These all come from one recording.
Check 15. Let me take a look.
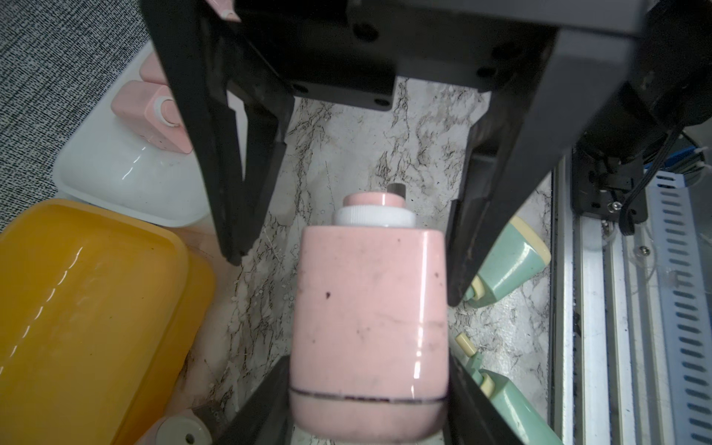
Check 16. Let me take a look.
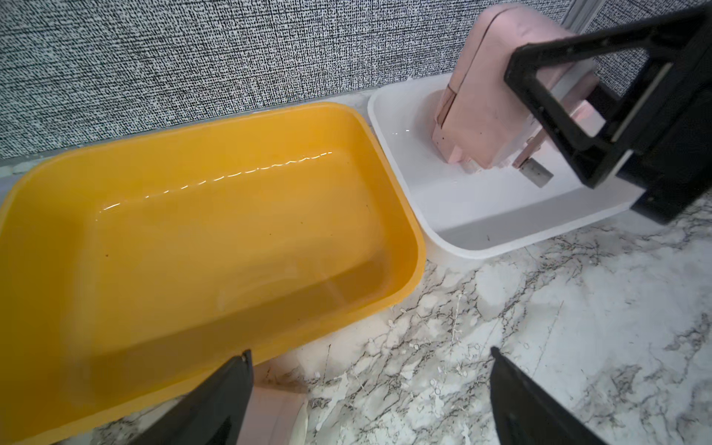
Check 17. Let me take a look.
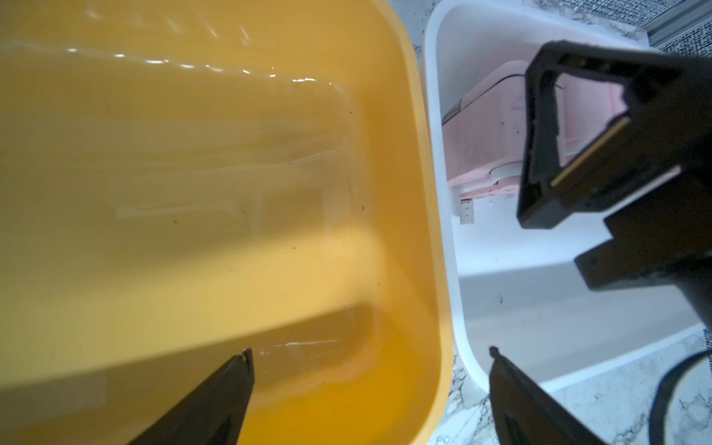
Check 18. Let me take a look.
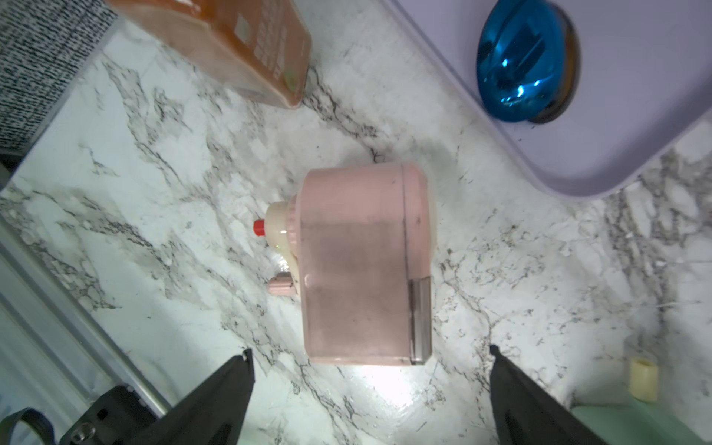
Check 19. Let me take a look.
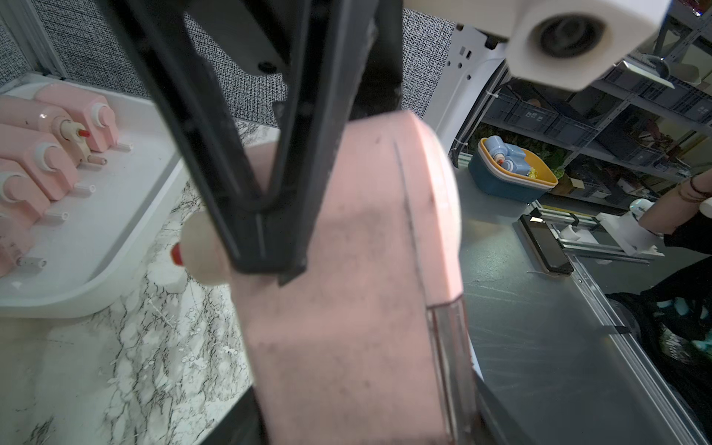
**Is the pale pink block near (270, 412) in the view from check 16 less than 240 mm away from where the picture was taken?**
yes

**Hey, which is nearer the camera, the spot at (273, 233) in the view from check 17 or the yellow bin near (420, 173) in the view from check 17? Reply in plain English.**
The yellow bin near (420, 173) in the view from check 17 is closest.

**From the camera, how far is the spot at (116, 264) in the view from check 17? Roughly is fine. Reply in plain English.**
Close to 141 mm.

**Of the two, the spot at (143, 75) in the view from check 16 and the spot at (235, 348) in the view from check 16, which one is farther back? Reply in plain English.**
The spot at (143, 75) in the view from check 16 is more distant.

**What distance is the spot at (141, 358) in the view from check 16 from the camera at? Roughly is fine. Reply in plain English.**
That's 229 mm.

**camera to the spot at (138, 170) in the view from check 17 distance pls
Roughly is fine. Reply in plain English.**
It's about 147 mm away.

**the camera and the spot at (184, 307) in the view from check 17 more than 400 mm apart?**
no

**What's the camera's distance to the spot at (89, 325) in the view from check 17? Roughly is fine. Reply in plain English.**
The spot at (89, 325) in the view from check 17 sits about 135 mm away.

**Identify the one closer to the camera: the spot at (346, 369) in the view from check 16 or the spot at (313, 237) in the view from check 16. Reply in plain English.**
That would be the spot at (346, 369) in the view from check 16.

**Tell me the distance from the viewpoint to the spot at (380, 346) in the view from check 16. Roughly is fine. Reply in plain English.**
Its depth is about 251 mm.

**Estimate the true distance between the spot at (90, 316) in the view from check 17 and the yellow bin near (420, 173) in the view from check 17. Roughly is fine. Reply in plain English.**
194 mm

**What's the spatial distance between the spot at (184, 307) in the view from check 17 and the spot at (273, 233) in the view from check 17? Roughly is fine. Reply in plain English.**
Somewhere around 66 mm.

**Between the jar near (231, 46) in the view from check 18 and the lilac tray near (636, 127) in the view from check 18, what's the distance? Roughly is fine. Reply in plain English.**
Roughly 208 mm.

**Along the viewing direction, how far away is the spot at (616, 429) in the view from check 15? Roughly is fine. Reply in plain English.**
I'd say 223 mm.

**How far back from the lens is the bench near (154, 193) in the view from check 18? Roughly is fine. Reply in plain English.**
Looks like 173 mm.

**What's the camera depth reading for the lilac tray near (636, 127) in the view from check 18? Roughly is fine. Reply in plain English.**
Depth: 138 mm.

